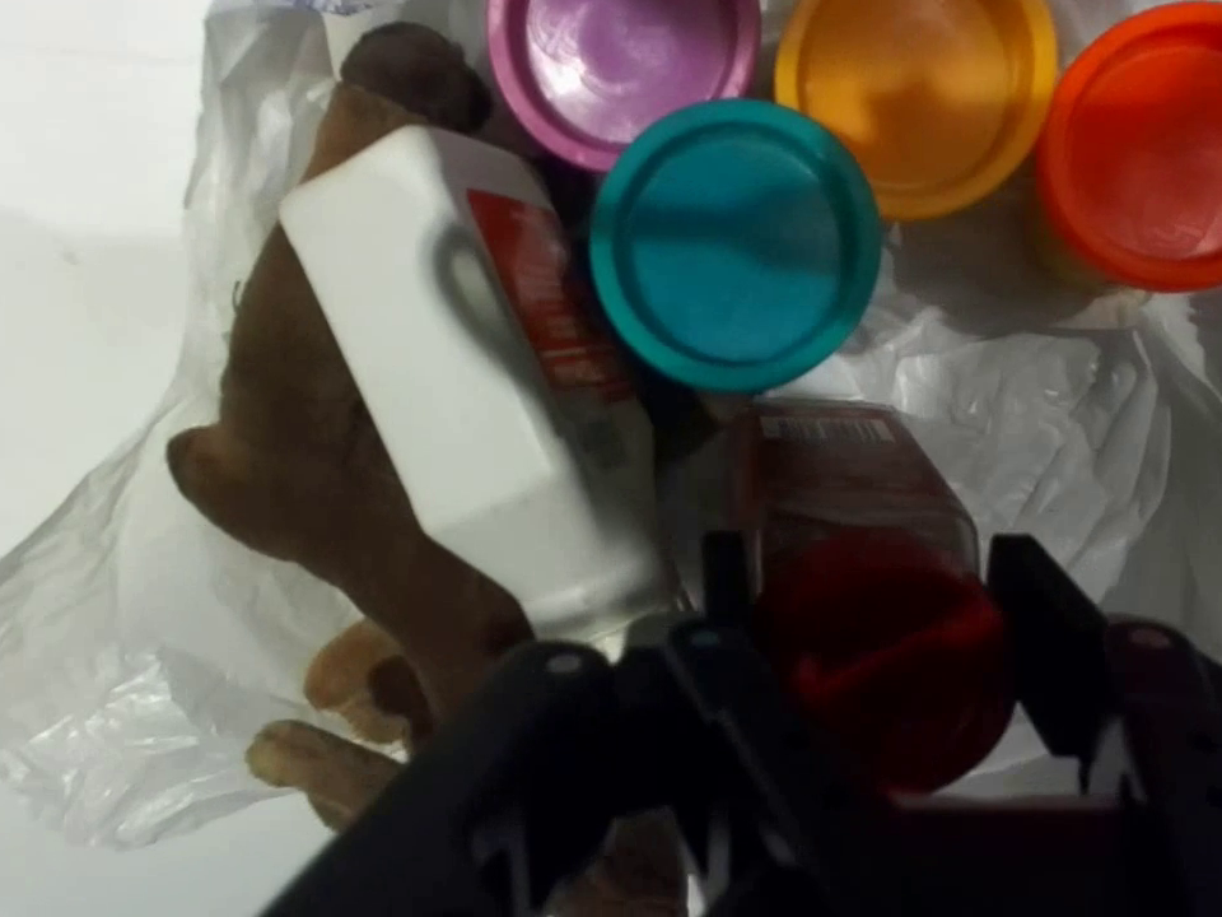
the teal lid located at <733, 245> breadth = 5cm
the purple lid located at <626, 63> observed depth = 18cm
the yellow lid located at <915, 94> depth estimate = 17cm
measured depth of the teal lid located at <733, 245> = 16cm
